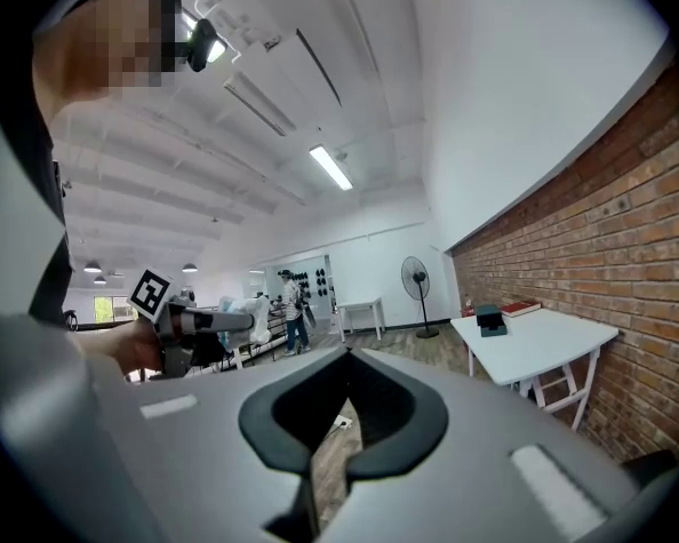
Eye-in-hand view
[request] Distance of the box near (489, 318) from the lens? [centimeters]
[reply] approx. 77.4cm
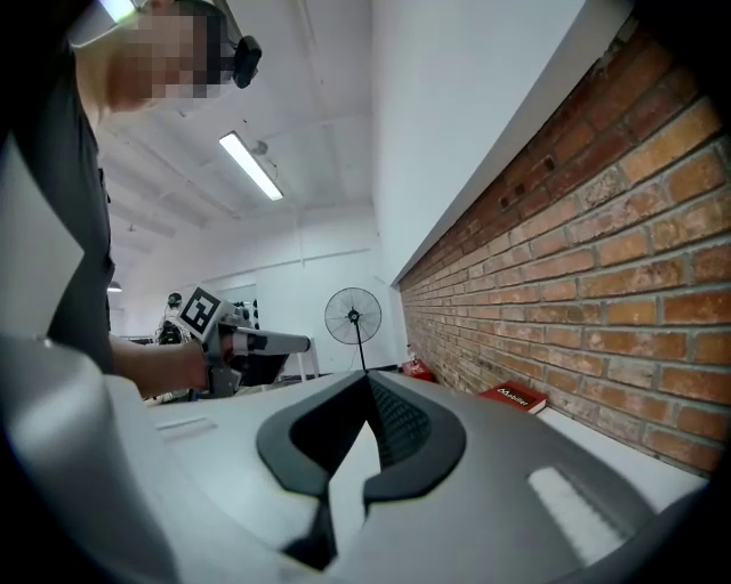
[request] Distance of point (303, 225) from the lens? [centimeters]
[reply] approx. 302.0cm
